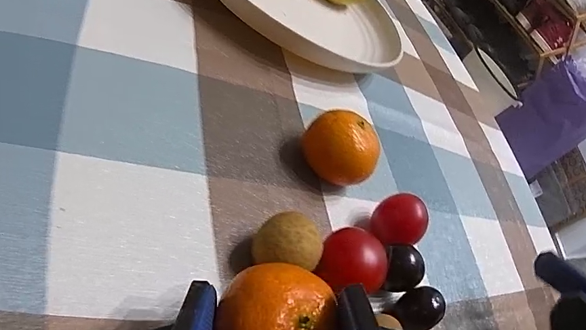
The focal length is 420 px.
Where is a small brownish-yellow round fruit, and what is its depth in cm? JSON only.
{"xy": [289, 237], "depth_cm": 17.5}
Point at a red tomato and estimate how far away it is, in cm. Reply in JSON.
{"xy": [399, 218], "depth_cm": 22.4}
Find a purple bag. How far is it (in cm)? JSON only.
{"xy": [565, 105], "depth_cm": 130.3}
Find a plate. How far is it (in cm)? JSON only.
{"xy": [357, 38], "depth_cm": 37.4}
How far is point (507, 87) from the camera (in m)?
1.451
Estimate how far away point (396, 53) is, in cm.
35.4
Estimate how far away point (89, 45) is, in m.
0.202
